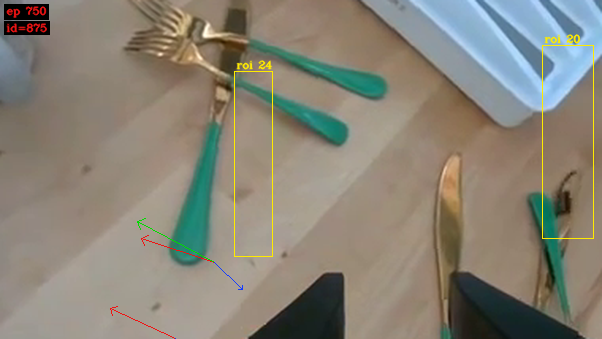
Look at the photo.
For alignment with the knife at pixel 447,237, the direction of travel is right.
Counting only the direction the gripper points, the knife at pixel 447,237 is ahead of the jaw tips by 9.7 inches.
